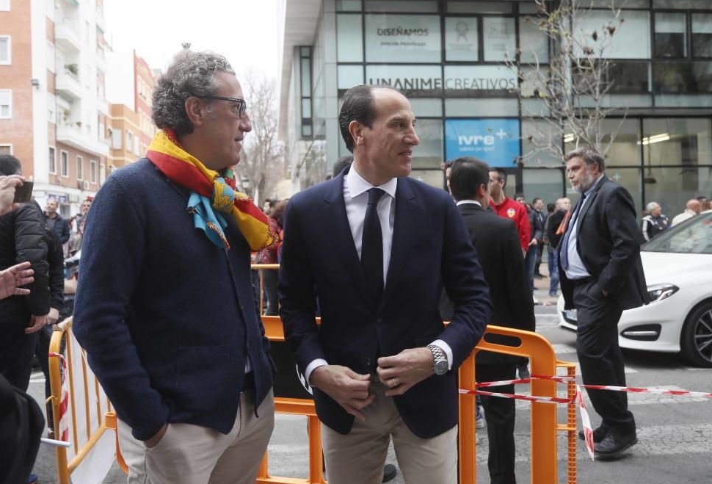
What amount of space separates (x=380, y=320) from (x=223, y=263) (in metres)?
0.57

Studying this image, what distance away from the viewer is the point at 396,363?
7.11 ft

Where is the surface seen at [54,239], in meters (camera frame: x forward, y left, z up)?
(5.24, 2.38, 0.02)

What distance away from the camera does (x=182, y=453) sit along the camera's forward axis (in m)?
2.01

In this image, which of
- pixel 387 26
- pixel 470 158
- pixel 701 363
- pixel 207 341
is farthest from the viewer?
pixel 387 26

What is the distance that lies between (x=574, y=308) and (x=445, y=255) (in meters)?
3.17

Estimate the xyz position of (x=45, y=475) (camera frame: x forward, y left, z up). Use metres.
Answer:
(4.61, 2.16, -1.62)

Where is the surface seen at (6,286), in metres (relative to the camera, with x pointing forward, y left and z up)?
(3.32, 1.75, -0.22)

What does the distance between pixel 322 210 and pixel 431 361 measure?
2.19 feet

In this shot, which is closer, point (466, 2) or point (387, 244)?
point (387, 244)

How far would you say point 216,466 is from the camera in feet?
7.55

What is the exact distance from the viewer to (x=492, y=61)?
21131 mm

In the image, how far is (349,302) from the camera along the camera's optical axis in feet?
7.68

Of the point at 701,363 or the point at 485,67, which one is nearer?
the point at 701,363

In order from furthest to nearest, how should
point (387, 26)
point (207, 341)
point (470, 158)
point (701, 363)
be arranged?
point (387, 26) > point (701, 363) > point (470, 158) > point (207, 341)

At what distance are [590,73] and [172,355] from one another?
1969cm

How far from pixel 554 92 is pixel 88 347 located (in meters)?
18.7

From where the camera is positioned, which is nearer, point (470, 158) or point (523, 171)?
point (470, 158)

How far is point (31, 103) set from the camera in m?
36.8

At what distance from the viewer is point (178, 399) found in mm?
2003

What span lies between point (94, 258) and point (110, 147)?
59.5 metres

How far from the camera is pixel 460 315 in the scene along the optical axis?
2.41 meters

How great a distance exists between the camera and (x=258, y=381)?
2257 mm
